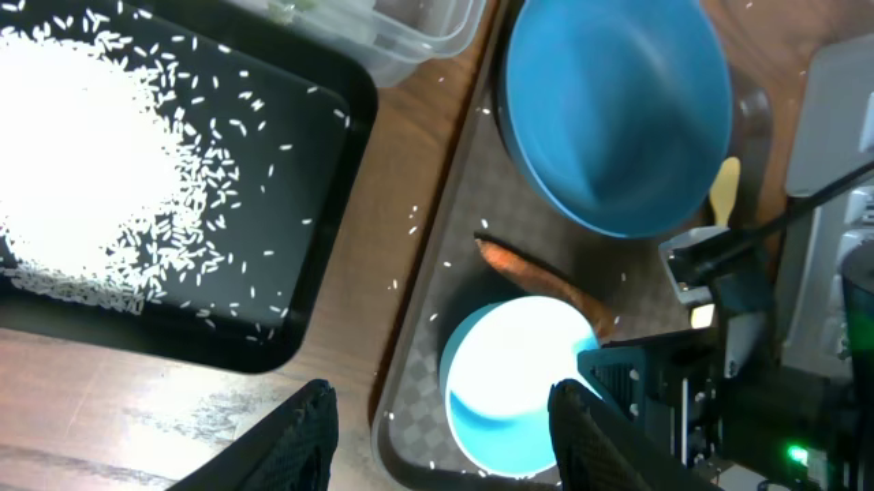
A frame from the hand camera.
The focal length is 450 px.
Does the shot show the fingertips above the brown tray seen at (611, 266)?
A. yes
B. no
B
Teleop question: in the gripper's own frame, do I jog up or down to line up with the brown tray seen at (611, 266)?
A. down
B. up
A
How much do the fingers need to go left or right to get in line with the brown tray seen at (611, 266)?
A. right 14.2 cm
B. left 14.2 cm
A
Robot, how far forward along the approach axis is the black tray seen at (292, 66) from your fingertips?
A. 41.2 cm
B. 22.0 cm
B
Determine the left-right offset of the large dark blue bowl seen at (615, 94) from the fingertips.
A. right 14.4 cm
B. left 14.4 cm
A
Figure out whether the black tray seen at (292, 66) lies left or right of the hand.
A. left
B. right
A
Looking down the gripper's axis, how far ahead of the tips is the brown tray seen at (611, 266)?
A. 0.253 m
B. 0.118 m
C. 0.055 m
A
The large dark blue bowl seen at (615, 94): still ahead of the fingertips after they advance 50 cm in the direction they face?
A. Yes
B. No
B
